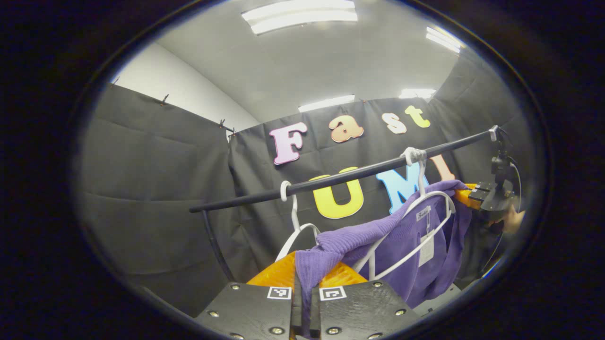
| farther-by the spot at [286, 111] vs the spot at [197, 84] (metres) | 1.64 |
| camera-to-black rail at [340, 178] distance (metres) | 0.25 |
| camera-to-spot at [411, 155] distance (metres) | 0.22 |
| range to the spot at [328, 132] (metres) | 1.06 |
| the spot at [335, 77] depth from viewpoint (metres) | 1.90 |
